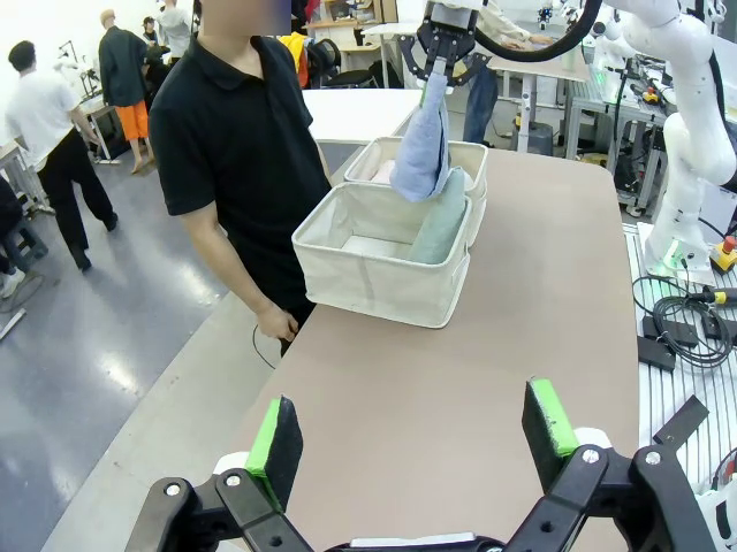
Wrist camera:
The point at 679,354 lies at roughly seventy-two centimetres from the camera.
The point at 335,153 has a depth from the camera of two hundred ninety-eight centimetres.
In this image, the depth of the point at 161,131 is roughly sixty-seven centimetres.
